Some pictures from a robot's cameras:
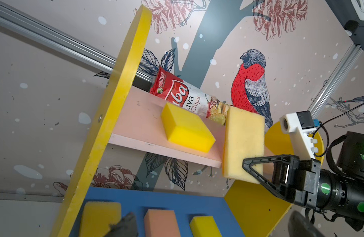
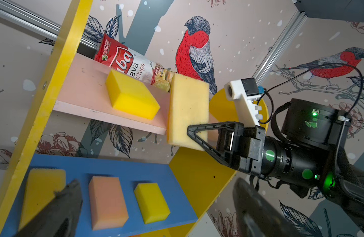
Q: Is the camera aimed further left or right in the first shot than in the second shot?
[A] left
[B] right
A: A
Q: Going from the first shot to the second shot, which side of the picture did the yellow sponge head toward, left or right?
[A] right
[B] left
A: B
